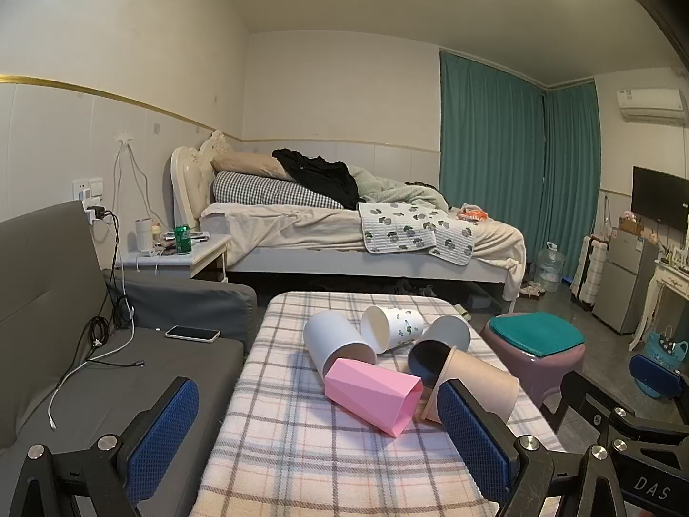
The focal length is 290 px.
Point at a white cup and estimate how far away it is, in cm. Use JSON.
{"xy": [337, 348], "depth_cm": 32.5}
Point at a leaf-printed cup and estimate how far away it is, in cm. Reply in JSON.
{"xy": [392, 327], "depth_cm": 40.3}
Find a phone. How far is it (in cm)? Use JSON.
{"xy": [192, 334], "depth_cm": 82.8}
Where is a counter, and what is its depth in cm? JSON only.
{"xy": [328, 496], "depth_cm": 21.3}
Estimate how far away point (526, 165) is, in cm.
264.7
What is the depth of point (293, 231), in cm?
152.9
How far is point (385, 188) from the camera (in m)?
2.00
